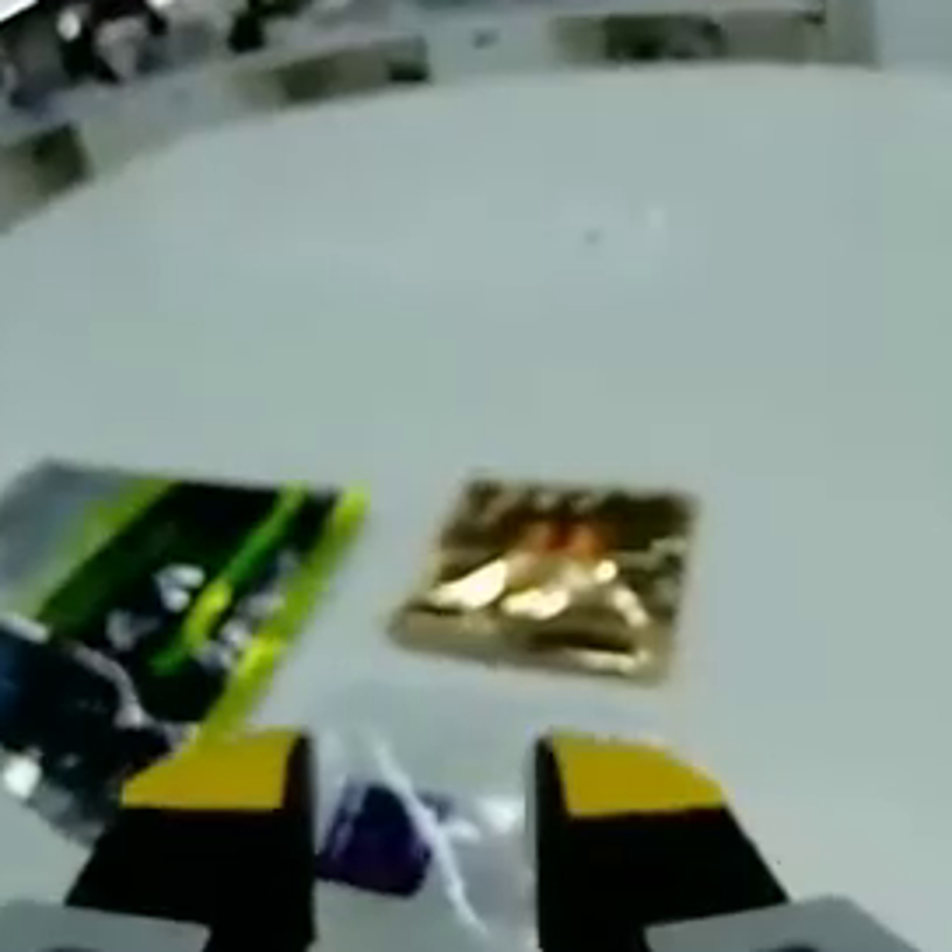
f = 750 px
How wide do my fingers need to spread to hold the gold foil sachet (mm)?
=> 63
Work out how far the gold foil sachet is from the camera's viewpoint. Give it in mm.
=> 181
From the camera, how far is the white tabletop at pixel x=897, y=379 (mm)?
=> 213
